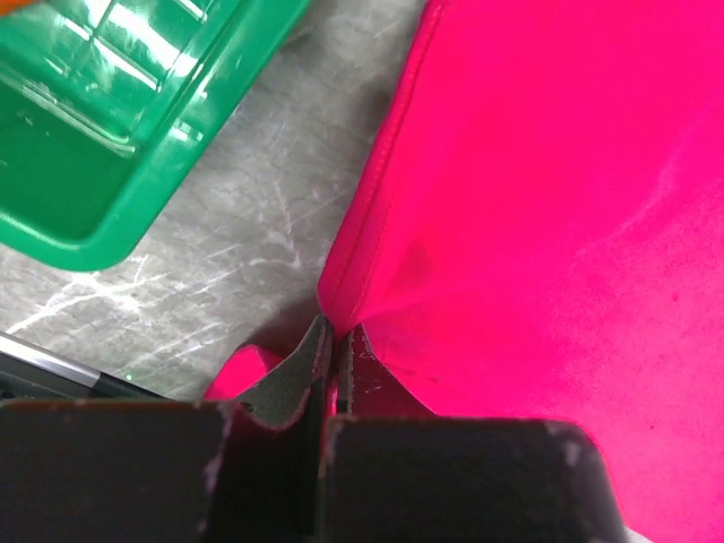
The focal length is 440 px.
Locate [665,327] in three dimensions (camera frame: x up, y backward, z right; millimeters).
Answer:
(-29, -237, 165)

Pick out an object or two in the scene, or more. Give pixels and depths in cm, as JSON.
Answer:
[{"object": "cloth", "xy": [543, 204], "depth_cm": 18.7}]

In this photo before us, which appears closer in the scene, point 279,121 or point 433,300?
point 279,121

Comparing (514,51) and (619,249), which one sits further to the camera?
(619,249)

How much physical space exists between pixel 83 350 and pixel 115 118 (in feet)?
0.415

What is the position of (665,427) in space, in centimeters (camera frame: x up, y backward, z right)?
(-9.3, -26.8, 18.7)

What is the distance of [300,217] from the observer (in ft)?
0.664

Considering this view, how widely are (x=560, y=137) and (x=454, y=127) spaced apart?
1.75 inches

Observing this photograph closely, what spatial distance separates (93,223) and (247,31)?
76mm

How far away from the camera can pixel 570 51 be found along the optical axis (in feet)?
0.513

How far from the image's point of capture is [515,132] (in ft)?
0.559

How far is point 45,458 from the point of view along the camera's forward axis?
0.031 metres

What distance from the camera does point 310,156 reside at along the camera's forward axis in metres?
0.187

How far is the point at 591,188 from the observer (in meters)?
0.185

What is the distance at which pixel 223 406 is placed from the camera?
0.115ft

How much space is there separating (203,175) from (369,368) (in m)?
0.127

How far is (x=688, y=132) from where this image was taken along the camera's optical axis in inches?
6.90

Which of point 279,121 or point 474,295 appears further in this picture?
point 474,295
